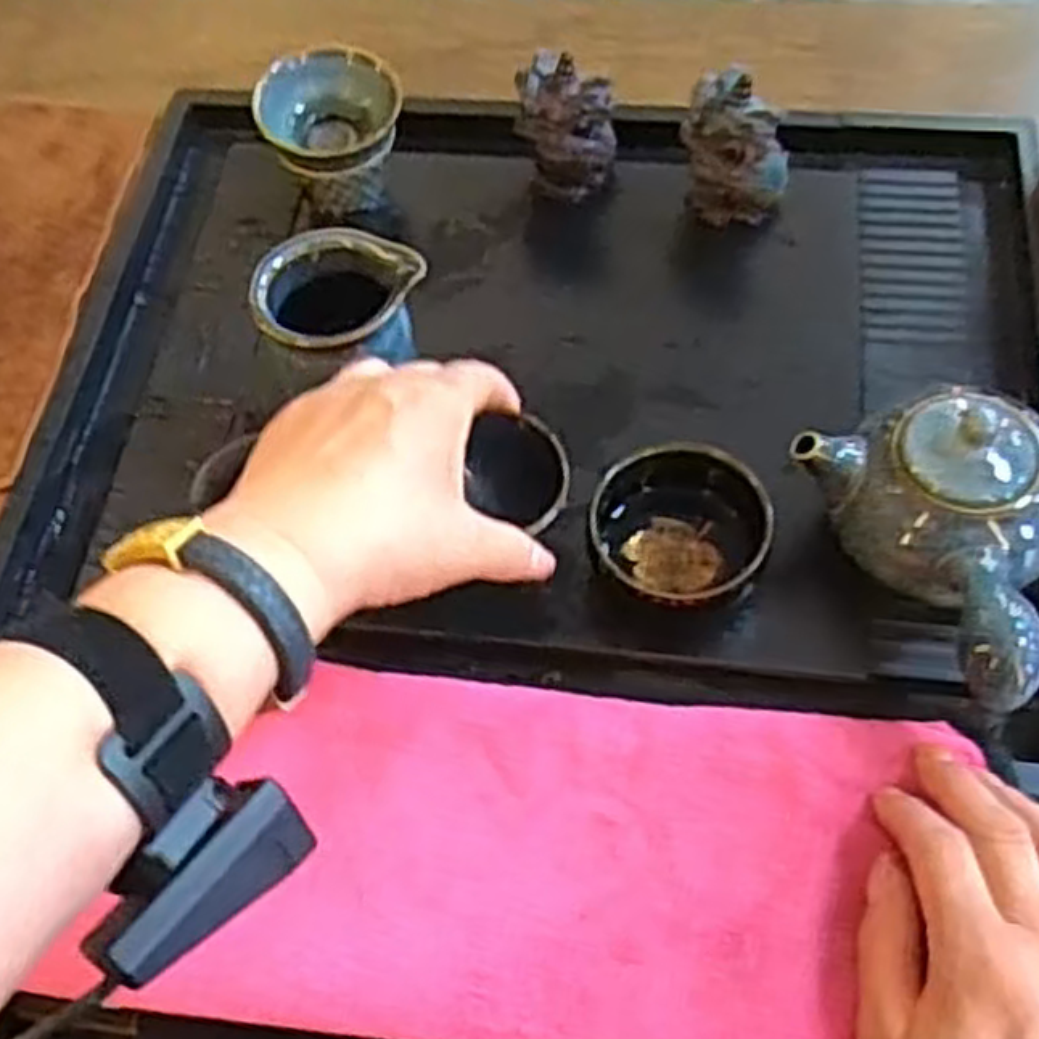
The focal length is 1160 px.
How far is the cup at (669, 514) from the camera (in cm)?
48.3
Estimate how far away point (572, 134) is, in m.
0.58
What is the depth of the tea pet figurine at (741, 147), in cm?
58.1
